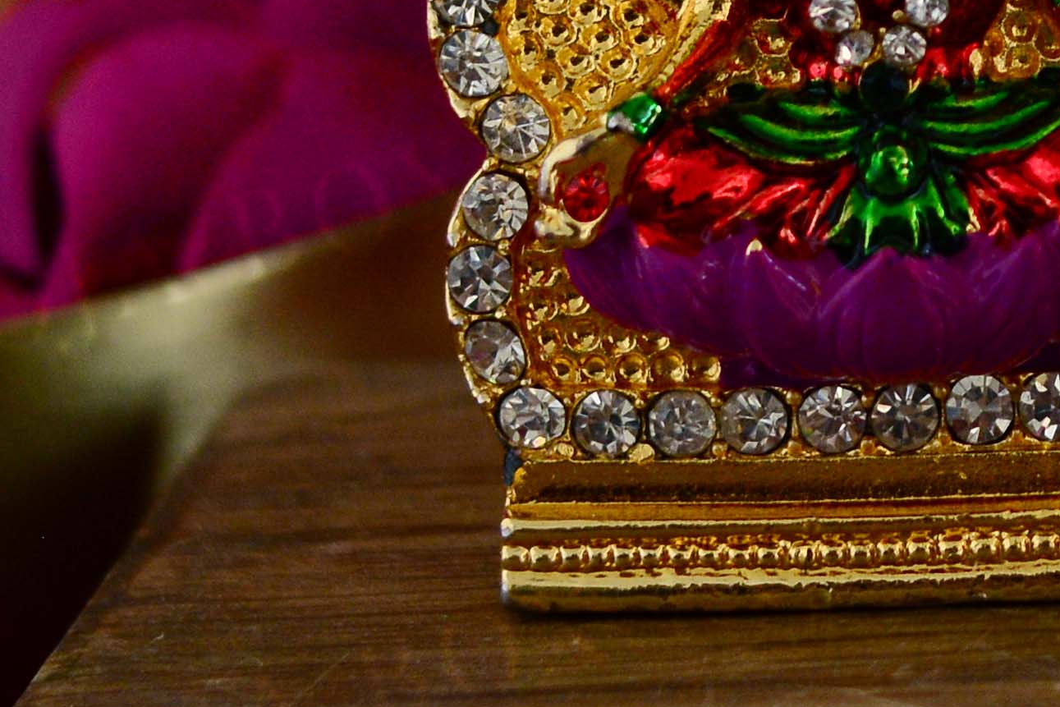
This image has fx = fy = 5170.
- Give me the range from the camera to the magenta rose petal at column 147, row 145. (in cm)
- 24.9 centimeters.
